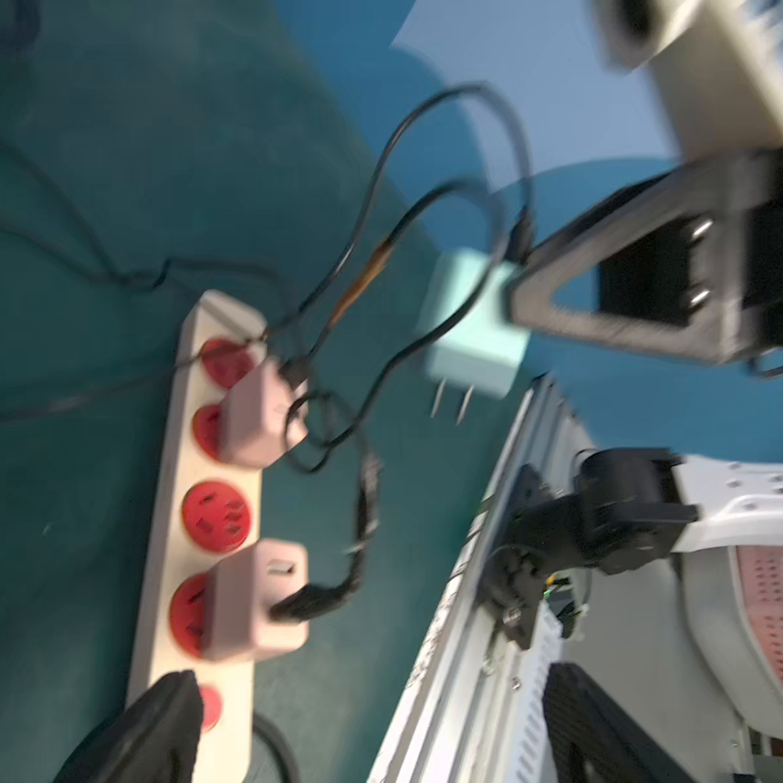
How far to the left or right of where the gripper is pointing is the power strip seen at [205, 523]?
3.2 inches to the left.
Does the TCP fall short of the power strip seen at [205, 523] after 3 inches along its heading?
Yes.
